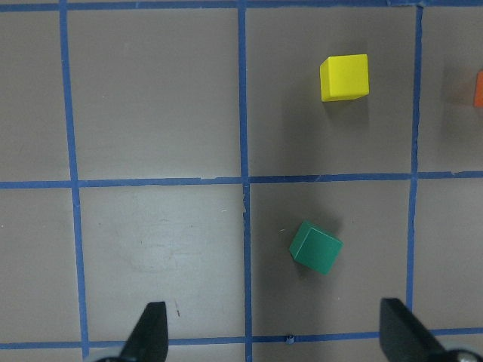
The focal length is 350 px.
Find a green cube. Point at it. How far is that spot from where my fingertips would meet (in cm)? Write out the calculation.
Where the fingertips would meet: at (270, 307), depth ≈ 16.0 cm
Green cube: at (314, 248), depth ≈ 45.7 cm
Forward = object depth - fingertip depth = 45.7 - 16.0 = 29.7 cm
Right of the fingertips ≈ 8.0 cm
Down from the fingertips ≈ 2.9 cm
Distance = sqrt(forward^2 + right^2 + down^2) = sqrt(29.7^2 + 8.0^2 + 2.9^2) = 30.9 cm
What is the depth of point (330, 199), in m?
0.501
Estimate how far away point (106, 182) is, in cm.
49.0
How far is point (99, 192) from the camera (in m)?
0.491
